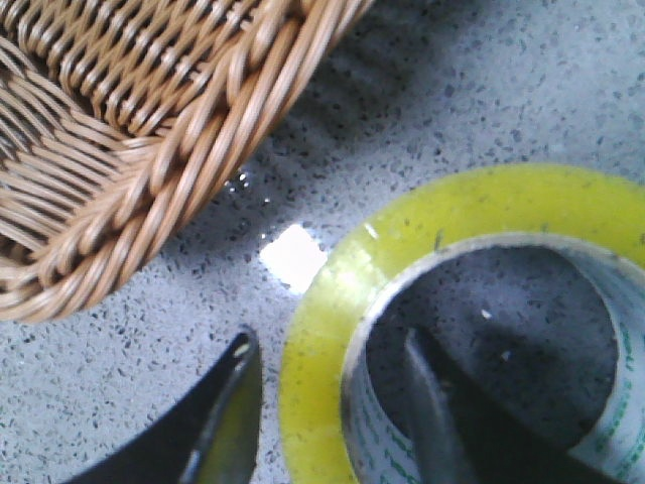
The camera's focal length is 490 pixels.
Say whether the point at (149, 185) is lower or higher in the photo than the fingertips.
higher
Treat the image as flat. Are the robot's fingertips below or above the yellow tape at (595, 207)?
below
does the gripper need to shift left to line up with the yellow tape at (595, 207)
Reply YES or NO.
NO
